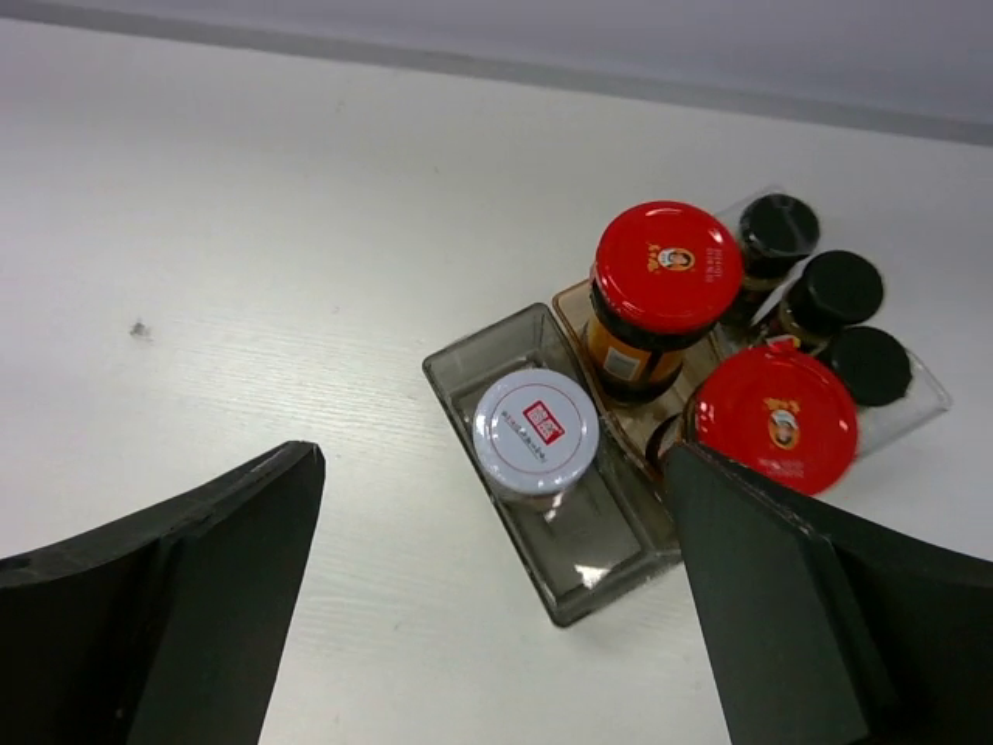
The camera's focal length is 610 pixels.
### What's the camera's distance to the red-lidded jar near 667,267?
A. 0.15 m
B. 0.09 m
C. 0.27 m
C

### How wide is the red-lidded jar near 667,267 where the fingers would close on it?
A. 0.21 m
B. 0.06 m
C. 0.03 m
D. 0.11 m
B

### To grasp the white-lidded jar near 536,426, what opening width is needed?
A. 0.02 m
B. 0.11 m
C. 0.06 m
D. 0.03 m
C

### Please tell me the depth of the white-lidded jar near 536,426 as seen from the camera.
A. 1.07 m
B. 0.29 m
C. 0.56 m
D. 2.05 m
B

